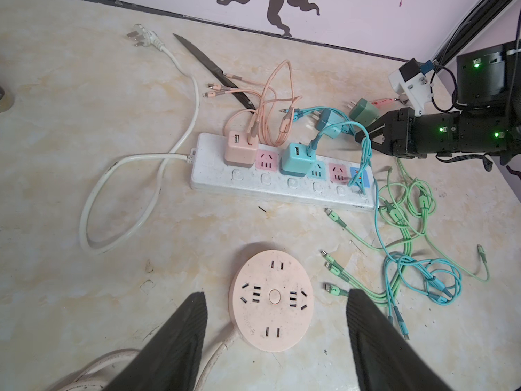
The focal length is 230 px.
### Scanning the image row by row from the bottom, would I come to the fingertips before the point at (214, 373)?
No.

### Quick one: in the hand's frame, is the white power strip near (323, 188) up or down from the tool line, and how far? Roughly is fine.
It's 0.10 m down.

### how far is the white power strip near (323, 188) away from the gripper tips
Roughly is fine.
0.28 m away.

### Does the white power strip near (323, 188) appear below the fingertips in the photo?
No.

